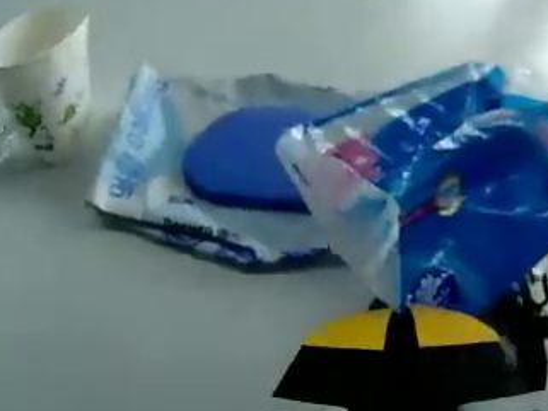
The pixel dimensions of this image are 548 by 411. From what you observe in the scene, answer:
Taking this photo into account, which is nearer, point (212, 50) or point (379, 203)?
point (379, 203)

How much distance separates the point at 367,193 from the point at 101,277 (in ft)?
0.47

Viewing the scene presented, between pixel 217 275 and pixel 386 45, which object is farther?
pixel 386 45

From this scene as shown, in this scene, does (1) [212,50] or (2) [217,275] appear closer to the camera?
(2) [217,275]

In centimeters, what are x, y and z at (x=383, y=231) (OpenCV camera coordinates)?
(3.5, 0.9, 11.5)

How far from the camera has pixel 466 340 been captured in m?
0.08

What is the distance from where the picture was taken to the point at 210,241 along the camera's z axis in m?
0.18

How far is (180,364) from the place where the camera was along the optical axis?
0.512 feet

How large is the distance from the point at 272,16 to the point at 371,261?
0.29 metres

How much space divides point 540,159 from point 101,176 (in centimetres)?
21.5

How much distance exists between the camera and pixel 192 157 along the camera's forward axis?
0.20 metres

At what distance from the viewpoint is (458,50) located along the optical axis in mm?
326

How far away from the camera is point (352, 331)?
10.0 centimetres

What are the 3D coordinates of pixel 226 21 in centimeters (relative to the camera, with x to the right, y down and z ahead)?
(-5.5, -16.9, 31.4)

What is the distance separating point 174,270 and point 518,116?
177 mm

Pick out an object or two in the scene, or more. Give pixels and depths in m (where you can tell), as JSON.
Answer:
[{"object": "flat clear packet", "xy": [176, 185]}, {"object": "counter", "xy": [14, 297]}, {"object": "blue snack bag", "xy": [448, 196], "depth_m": 0.125}]

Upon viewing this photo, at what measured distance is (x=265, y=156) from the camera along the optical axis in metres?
0.21

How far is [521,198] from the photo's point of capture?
0.397 ft
